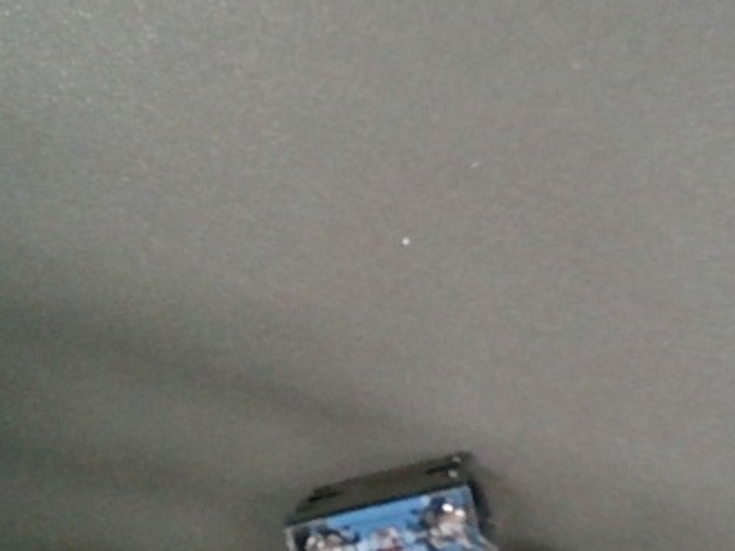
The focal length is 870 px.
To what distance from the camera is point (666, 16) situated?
0.169 meters

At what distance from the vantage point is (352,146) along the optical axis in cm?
17.5

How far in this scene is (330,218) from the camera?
6.91 inches

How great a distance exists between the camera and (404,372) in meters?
0.174

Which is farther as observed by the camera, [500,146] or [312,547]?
[500,146]

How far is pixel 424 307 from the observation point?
174mm

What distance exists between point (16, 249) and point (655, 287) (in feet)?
0.420

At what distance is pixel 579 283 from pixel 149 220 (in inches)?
3.41

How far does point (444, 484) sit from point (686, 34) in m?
0.100

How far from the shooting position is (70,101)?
18.1cm

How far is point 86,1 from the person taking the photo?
0.592 feet

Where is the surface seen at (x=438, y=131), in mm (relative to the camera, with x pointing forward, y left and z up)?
(173, -14, 28)

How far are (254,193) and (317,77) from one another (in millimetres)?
26

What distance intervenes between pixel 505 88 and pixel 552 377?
5.8cm

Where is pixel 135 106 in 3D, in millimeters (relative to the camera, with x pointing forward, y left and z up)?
(180, 45, 33)

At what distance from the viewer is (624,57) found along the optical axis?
6.67 inches

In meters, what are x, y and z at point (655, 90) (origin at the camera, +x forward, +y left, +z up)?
(0.169, -0.057, 0.037)

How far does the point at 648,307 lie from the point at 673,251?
0.48 inches

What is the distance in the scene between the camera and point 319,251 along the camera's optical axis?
0.176 m

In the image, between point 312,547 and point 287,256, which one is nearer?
point 312,547
